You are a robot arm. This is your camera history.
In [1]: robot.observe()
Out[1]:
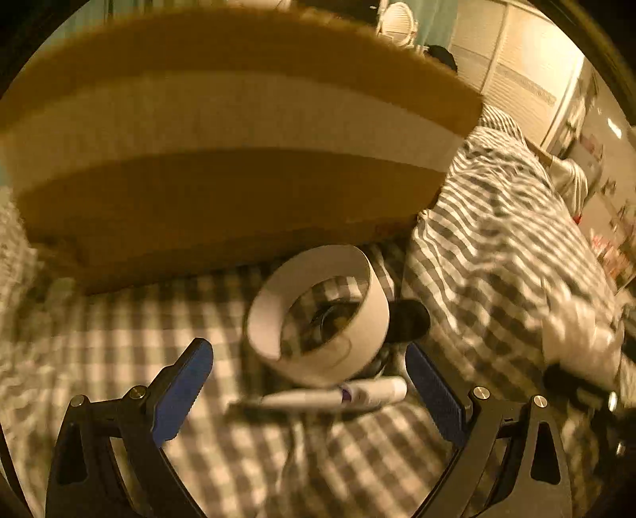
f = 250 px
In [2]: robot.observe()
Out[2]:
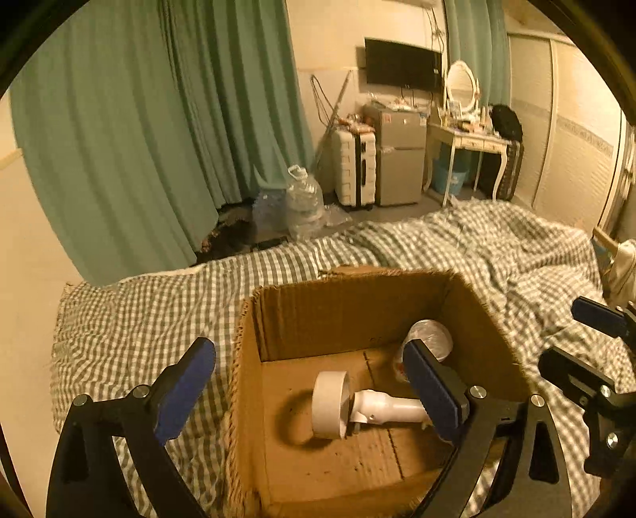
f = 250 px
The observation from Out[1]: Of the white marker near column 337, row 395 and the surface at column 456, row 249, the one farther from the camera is the surface at column 456, row 249.
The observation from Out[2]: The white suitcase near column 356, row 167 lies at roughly 1669 mm from the camera.
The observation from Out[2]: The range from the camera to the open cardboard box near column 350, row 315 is 303 mm.
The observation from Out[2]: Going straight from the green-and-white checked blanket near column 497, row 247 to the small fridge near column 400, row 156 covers 1454 mm.
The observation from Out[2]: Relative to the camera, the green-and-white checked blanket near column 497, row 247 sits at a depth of 482 mm.
